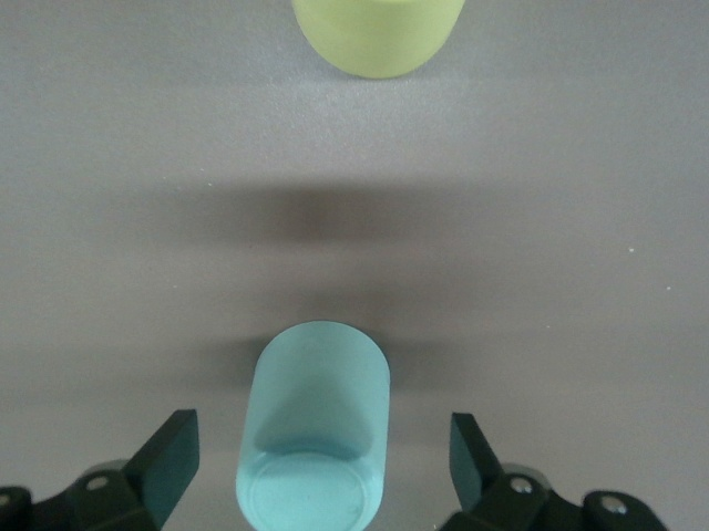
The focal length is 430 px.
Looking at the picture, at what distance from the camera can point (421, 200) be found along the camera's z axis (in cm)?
21.2

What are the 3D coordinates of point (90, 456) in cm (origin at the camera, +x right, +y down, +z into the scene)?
(-15.6, 11.1, 24.8)

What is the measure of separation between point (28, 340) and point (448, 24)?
0.850 ft

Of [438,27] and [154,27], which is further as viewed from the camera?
[154,27]

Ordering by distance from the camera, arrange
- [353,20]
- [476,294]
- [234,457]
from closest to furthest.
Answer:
[353,20], [476,294], [234,457]

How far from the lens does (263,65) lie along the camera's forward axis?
194 millimetres

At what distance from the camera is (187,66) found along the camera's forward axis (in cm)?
19.3

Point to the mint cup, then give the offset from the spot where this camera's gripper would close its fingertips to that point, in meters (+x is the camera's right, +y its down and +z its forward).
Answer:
(322, 420), offset (-0.002, -0.002, -0.003)

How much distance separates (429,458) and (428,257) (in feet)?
0.41

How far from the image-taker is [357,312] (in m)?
0.23

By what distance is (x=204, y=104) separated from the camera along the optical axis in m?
0.20

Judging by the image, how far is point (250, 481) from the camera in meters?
0.16

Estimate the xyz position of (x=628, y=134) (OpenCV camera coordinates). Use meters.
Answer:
(0.131, -0.064, 0.206)

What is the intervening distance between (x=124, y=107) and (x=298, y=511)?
19.0cm

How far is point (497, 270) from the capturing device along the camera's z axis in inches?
8.77

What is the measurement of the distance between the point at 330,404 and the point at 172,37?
0.17 meters

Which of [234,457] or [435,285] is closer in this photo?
[435,285]

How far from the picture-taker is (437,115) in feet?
0.66

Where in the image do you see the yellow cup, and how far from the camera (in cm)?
(377,33), 15.0 cm
